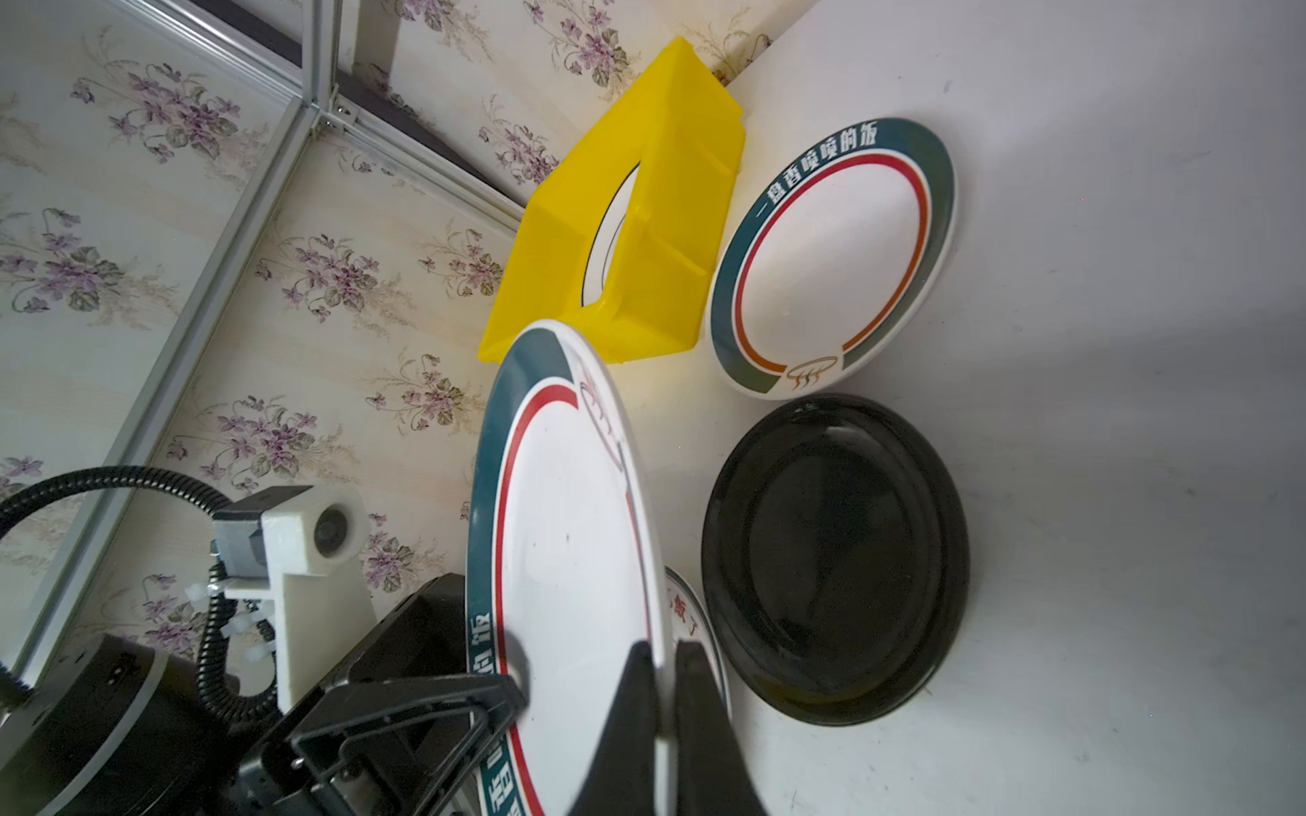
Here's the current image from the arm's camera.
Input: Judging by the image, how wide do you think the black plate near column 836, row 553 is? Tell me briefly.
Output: Approximately 14.2 centimetres.
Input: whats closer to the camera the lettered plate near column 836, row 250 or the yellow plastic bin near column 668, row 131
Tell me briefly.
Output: The lettered plate is nearer the lens.
